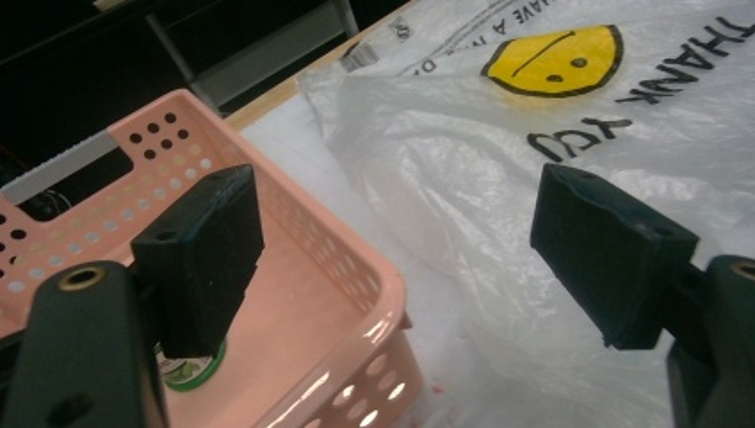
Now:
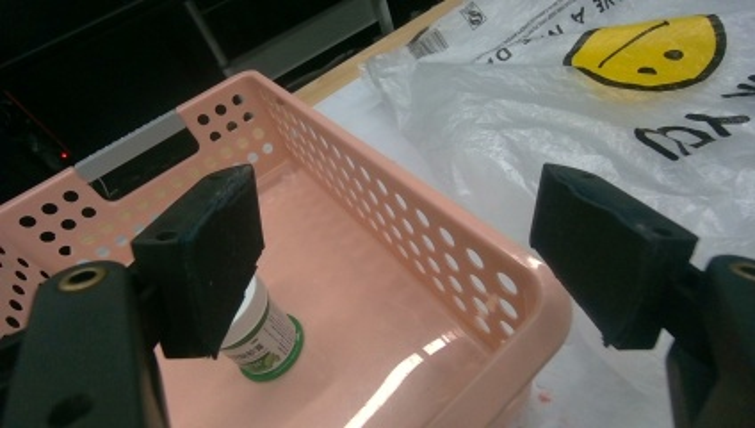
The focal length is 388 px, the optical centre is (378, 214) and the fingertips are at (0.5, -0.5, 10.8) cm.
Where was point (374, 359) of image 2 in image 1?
[294, 359]
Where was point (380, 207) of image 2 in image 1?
[290, 218]
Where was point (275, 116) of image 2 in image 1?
[208, 133]
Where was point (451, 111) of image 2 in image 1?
[365, 123]
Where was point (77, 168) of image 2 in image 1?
[3, 191]
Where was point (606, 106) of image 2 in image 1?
[510, 113]
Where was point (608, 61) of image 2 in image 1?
[521, 70]
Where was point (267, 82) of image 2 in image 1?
[194, 100]
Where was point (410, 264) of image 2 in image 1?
[325, 271]
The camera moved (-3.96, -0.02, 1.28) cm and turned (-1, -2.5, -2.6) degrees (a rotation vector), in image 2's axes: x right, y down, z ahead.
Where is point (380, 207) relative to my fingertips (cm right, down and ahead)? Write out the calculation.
In image 1: (290, 218)
Lens distortion: small
Corrected for the turn = (290, 218) rotated by (1, 2.5, 2.6) degrees = (308, 208)
Parallax in x = 308 - 380 = -72 px
Pixels from centre = 308 - 378 = -70 px
Depth = (focal length * move right - pixels from centre * move ahead) / parallax = (388 * (-3.96) - (-70) * 1.28) / (-72) = (-1536.48 - (-89.6)) / (-72) = -1446.88 / (-72) = 20.1 cm
Right of the camera = (x - centre x) * depth / focal length = (380 - 378) * 20.1 / 388 = 0.1 cm
Down from the camera = (y - centre y) * depth / focal length = (207 - 214) * 20.1 / 388 = -0.4 cm
From the fingertips = (right, down, depth) - fingertips = (0.1, -0.4, 20.1) - (0.5, -0.5, 10.8) = (-0.4, 0.1, 9.3) cm
Is that point where the fingertips would close? no
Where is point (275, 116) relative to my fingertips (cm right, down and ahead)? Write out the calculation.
In image 1: (208, 133)
Lens distortion: small
Corrected for the turn = (208, 133) rotated by (1, 2.5, 2.6) degrees = (231, 120)
Parallax in x = 231 - 275 = -44 px
Pixels from centre = 231 - 378 = -147 px
Depth = (focal length * move right - pixels from centre * move ahead) / parallax = (388 * (-3.96) - (-147) * 1.28) / (-44) = (-1536.48 - (-188.16)) / (-44) = -1348.32 / (-44) = 30.6 cm
Right of the camera = (x - centre x) * depth / focal length = (275 - 378) * 30.6 / 388 = -8.1 cm
Down from the camera = (y - centre y) * depth / focal length = (116 - 214) * 30.6 / 388 = -7.7 cm
From the fingertips = (right, down, depth) - fingertips = (-8.1, -7.7, 30.6) - (0.5, -0.5, 10.8) = (-8.6, -7.2, 19.8) cm
Is that point where the fingertips would close? no
